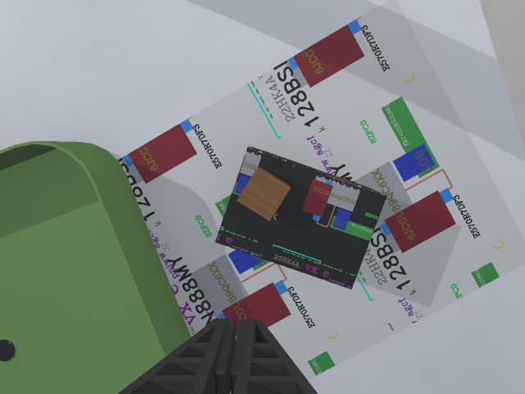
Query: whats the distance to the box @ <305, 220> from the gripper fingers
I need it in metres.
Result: about 0.227 m
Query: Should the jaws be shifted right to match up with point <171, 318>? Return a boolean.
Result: false
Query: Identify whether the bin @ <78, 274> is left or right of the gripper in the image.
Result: left
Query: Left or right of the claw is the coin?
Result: left
